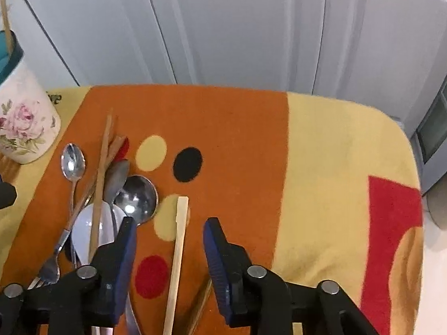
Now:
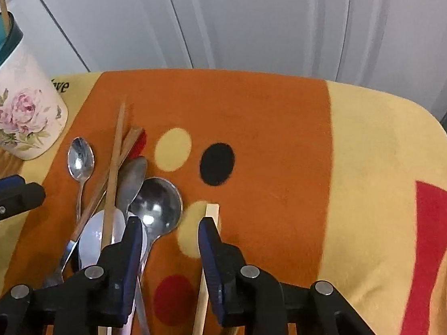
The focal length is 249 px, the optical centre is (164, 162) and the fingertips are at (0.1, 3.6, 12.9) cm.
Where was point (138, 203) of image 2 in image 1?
[122, 195]
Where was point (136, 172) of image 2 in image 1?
[120, 173]
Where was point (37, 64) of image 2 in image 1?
[35, 79]
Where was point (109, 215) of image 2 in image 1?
[97, 208]
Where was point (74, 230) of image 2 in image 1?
[68, 221]
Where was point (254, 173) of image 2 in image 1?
[219, 172]
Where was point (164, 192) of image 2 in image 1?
[143, 185]
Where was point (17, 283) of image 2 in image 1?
[11, 280]
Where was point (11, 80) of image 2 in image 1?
[14, 93]
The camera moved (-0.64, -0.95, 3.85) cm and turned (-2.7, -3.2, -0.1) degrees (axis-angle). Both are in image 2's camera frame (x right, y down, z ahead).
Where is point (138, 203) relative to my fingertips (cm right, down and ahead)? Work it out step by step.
In image 1: (122, 195)
Lens distortion: small
With the camera's turn undone = (122, 195) rotated by (2.7, 3.2, 0.1) degrees = (136, 183)
Shift in y = 183 - 203 = -20 px
Pixels from centre = 183 - 162 = 21 px
Depth = (focal length * move down - pixels from centre * move ahead) / shift = (249 * (-0.95) - 21 * 3.85) / (-20) = (-236.55 - 80.85) / (-20) = -317.4 / (-20) = 15.9 cm
Right of the camera = (x - centre x) * depth / focal length = (138 - 164) * 15.9 / 249 = -1.7 cm
Down from the camera = (y - centre y) * depth / focal length = (203 - 162) * 15.9 / 249 = 2.6 cm
From the fingertips = (right, down, depth) - fingertips = (-1.7, 2.6, 15.9) - (0.1, 3.6, 12.9) = (-1.8, -1.0, 3.0) cm
If I closed now, would that point be between the fingertips? no
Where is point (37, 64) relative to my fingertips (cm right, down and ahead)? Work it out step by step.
In image 1: (35, 79)
Lens distortion: large, but it mostly cancels out here
With the camera's turn undone = (35, 79) rotated by (2.7, 3.2, 0.1) degrees = (50, 68)
Shift in x = 50 - 37 = 13 px
Pixels from centre = 50 - 164 = -114 px
Depth = (focal length * move right - pixels from centre * move ahead) / shift = (249 * (-0.64) - (-114) * 3.85) / 13 = (-159.36 - (-438.9)) / 13 = 279.54 / 13 = 21.5 cm
Right of the camera ~ -13.0 cm
Down from the camera ~ -10.0 cm
From the fingertips = (right, down, depth) - fingertips = (-13.0, -10.0, 21.5) - (0.1, 3.6, 12.9) = (-13.1, -13.6, 8.6) cm
If I closed now, would that point be between the fingertips? no
